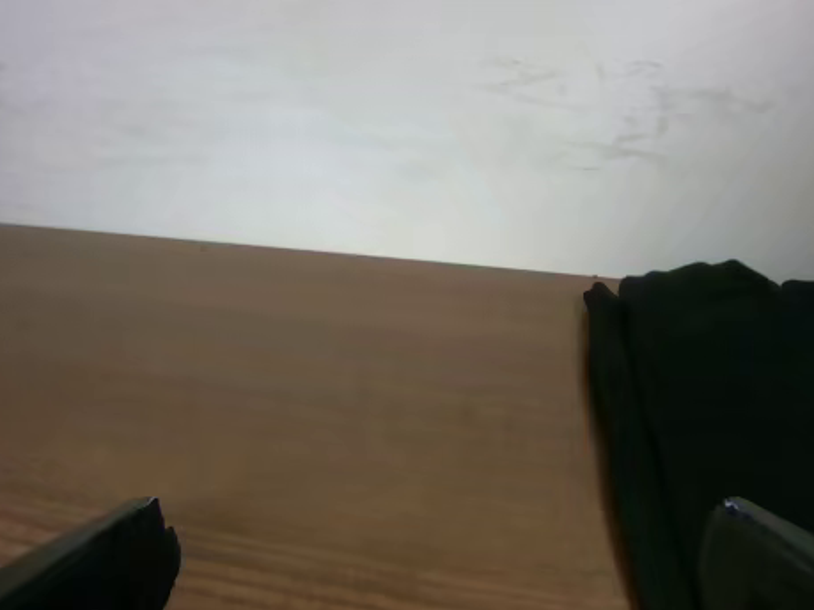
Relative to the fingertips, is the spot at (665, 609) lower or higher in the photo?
The spot at (665, 609) is lower in the photo.

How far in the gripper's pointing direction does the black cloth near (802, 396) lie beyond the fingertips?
Still 28cm.

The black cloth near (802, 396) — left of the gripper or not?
No

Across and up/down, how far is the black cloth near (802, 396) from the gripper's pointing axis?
Go 26cm to the right and 15cm down.

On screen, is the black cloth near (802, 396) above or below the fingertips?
The black cloth near (802, 396) appears above the fingertips in the photo.

